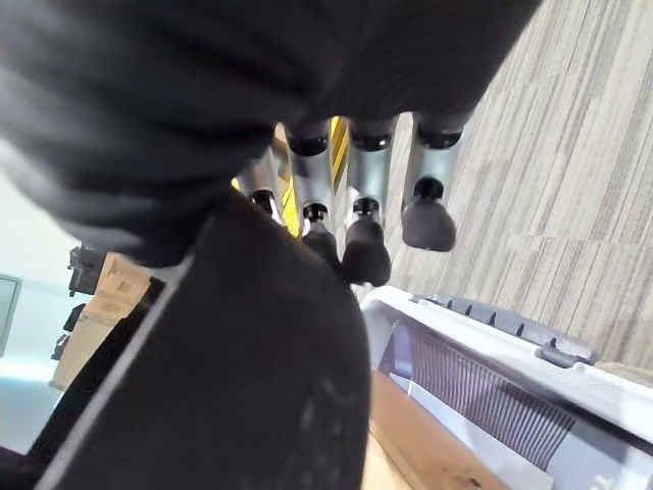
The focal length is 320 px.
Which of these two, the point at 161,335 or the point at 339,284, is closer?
the point at 161,335

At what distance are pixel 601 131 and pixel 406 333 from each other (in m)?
0.735

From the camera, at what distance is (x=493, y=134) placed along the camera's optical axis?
1.038 meters

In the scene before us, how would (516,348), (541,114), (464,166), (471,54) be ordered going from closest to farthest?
1. (471,54)
2. (516,348)
3. (541,114)
4. (464,166)

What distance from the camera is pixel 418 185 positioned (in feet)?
0.378

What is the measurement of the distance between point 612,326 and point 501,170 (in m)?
0.522

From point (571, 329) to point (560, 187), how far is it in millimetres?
349

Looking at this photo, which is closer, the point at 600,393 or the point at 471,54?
the point at 471,54

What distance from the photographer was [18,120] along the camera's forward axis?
47mm

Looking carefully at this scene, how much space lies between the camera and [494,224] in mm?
934

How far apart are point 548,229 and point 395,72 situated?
921 millimetres

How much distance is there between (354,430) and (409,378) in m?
0.402

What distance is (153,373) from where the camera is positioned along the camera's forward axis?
0.050 meters

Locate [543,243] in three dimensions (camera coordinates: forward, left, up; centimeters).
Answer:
(79.5, -57.5, 4.4)

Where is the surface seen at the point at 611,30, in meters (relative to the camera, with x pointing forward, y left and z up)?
(0.782, -0.756, 0.577)

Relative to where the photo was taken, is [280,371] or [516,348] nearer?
[280,371]

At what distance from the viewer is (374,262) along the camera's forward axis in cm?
9.9

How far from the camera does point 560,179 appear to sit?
2.628 ft

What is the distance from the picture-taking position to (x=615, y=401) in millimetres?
208

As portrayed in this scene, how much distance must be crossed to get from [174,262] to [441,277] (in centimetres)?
108.6

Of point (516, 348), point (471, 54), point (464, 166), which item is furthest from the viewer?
point (464, 166)

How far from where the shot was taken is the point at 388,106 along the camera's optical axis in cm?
7.9

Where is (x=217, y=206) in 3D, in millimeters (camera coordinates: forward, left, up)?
(68, 19, 12)
